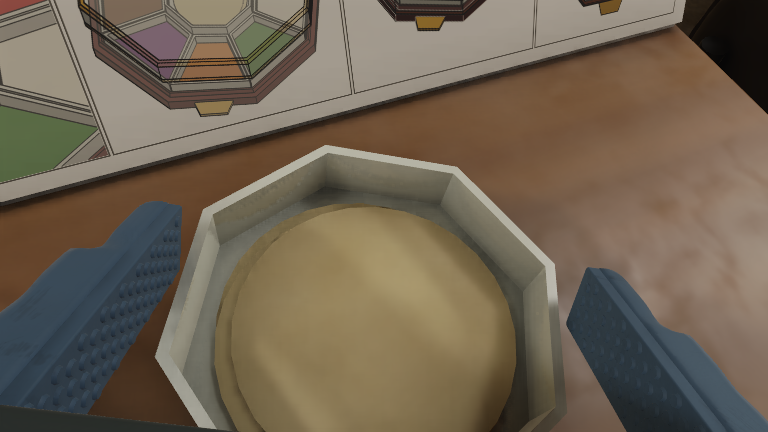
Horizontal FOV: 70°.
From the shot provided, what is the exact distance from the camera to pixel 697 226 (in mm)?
245

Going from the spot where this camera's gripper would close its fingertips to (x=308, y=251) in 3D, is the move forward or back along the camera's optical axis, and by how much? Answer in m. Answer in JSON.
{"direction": "forward", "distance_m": 0.022}

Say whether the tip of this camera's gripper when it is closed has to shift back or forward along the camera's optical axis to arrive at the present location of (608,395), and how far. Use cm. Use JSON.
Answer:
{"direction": "back", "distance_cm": 2.0}

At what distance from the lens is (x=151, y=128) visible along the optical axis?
20.9 centimetres

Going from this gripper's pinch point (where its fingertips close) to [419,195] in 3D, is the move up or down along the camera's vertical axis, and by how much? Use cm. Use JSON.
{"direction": "up", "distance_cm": 2.2}

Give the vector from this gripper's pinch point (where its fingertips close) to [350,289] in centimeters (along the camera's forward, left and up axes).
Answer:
(1.7, 1.1, -0.8)

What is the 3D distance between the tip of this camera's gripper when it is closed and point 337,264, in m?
0.026

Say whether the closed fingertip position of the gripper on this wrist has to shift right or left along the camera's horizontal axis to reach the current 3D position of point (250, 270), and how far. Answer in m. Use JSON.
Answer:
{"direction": "left", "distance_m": 0.042}

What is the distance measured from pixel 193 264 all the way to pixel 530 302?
0.102 meters

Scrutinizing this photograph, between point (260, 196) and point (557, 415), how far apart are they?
0.105 meters

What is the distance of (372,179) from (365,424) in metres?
0.078

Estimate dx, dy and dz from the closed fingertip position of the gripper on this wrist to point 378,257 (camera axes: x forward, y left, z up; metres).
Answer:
(0.025, 0.002, 0.001)

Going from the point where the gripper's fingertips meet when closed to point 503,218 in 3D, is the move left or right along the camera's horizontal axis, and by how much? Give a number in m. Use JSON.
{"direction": "right", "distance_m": 0.037}

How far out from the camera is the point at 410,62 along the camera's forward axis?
0.812ft

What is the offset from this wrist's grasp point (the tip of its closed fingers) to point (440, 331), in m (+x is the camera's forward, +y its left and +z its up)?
(0.014, -0.017, -0.021)

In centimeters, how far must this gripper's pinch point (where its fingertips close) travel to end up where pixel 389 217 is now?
3.6

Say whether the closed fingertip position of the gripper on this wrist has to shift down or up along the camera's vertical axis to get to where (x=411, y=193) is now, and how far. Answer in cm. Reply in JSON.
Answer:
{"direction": "up", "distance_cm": 2.2}

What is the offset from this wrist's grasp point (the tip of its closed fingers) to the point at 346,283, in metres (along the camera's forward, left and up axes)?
(0.018, 0.012, -0.007)

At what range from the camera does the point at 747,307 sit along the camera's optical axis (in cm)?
22.6

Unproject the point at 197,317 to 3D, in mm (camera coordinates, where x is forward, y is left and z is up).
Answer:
(159, 54, -30)
